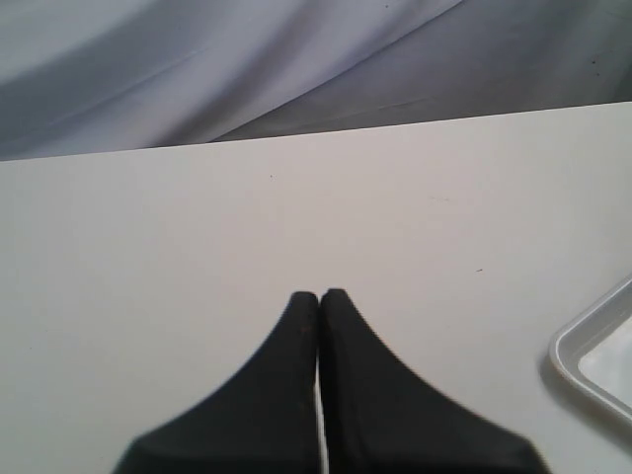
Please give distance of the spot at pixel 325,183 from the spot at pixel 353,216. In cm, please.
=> Approx. 8.2 cm
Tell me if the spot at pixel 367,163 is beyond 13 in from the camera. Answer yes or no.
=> Yes
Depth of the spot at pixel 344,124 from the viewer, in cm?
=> Approx. 119.4 cm
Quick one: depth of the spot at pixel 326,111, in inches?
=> Approx. 45.9 in
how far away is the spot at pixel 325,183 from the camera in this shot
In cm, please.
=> Approx. 56.5 cm
